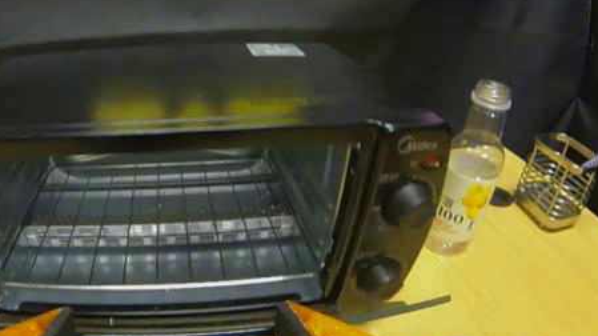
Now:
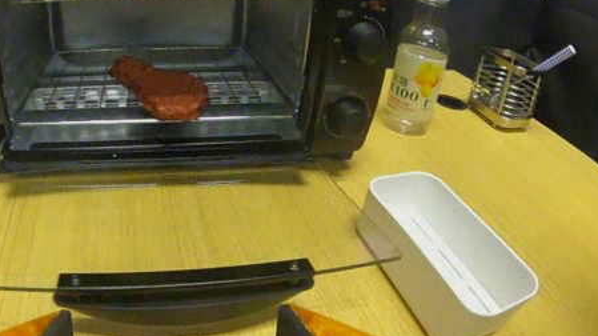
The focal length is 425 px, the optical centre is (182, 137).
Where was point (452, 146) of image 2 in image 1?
[493, 264]
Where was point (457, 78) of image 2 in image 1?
[503, 154]
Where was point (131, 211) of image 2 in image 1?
out of view
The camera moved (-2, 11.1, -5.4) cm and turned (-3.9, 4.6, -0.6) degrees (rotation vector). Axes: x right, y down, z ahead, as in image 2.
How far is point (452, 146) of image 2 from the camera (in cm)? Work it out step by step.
Same point in image 1: (493, 264)
Lens distortion: too large to triangulate
Depth ≈ 40.5 cm
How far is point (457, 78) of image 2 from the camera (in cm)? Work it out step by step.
Same point in image 1: (503, 154)
Lens distortion: too large to triangulate
Depth ≈ 60.6 cm
